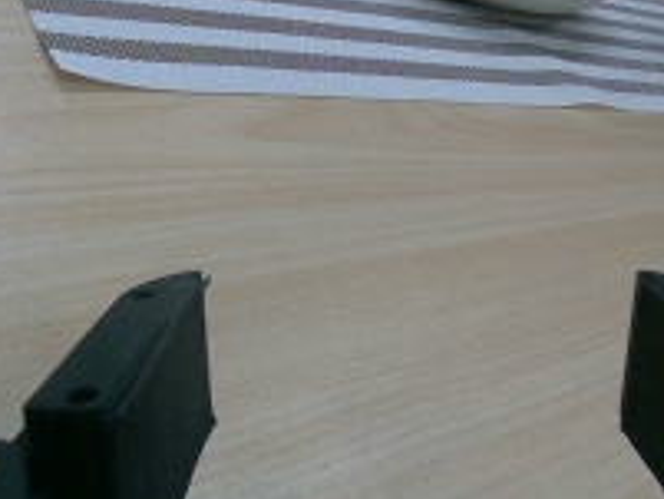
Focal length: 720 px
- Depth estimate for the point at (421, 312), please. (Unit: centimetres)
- About 18.1 cm
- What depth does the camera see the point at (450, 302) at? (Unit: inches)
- About 7.4 in
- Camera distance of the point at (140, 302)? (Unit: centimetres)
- About 8.9 cm
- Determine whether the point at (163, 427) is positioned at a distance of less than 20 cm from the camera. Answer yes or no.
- Yes
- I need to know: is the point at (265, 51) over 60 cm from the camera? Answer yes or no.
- No
